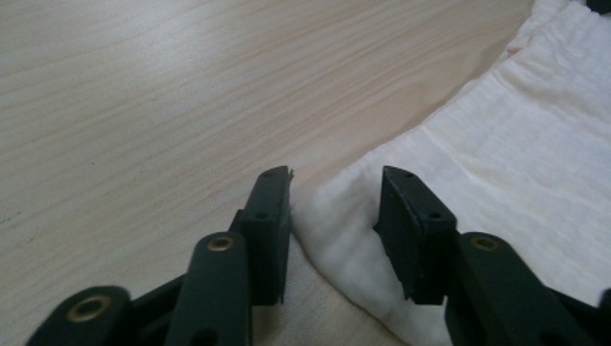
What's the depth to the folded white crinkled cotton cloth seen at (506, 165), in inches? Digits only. 5.4
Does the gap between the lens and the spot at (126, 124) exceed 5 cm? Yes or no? yes
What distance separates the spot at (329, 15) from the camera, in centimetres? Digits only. 17.8
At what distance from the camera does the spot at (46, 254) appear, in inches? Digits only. 3.8
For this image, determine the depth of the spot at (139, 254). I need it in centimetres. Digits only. 10.1
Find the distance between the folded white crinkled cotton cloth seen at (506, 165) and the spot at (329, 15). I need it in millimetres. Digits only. 122
